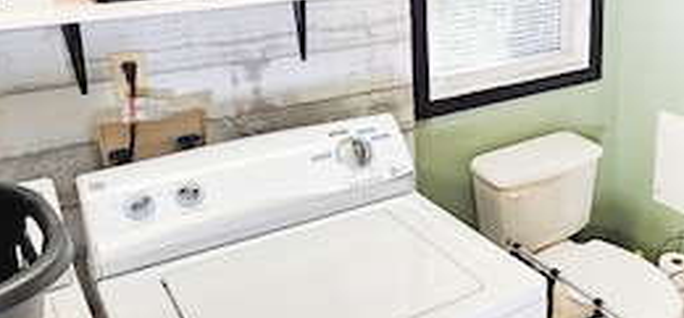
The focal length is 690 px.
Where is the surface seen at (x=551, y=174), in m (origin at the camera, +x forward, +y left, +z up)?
(2.06, -0.64, -0.05)

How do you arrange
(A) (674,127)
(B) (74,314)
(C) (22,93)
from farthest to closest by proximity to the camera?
(A) (674,127), (C) (22,93), (B) (74,314)

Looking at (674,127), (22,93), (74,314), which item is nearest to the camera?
(74,314)

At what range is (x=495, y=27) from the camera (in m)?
2.22

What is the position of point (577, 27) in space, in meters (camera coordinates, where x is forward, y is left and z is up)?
(2.29, -0.81, 0.45)

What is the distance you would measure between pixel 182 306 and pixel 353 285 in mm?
288

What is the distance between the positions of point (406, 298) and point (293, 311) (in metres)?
0.19

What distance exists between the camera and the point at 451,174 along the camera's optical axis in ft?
7.19

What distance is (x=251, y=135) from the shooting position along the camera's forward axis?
181 cm

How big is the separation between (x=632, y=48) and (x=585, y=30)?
7.5 inches

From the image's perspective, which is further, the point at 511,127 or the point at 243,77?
the point at 511,127

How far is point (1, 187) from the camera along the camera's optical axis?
126 centimetres

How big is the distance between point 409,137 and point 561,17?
0.76m

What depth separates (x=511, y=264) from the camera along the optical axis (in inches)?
52.9

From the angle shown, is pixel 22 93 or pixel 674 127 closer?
pixel 22 93

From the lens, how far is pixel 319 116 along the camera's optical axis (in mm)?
1880

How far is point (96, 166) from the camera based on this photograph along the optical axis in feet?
5.59

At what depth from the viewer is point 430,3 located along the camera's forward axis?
1997mm

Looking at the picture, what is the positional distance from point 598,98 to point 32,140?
1681mm

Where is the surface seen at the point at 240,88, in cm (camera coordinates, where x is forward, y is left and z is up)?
(177, 22, 17)

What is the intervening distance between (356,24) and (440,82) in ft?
1.27

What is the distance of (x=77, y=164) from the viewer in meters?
1.69

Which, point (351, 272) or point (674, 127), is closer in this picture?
point (351, 272)
